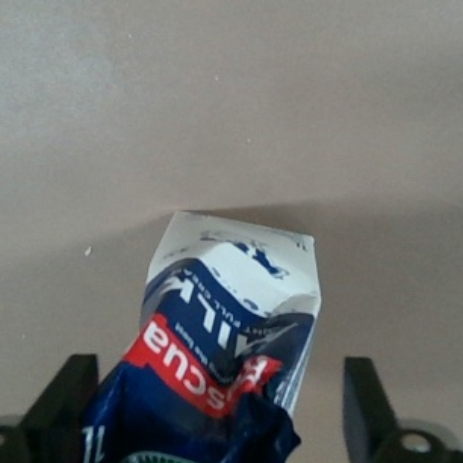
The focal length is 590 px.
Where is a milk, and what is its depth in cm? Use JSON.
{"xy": [214, 382], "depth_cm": 15.6}
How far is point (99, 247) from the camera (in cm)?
31.8
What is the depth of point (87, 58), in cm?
29.8
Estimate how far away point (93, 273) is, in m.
0.321
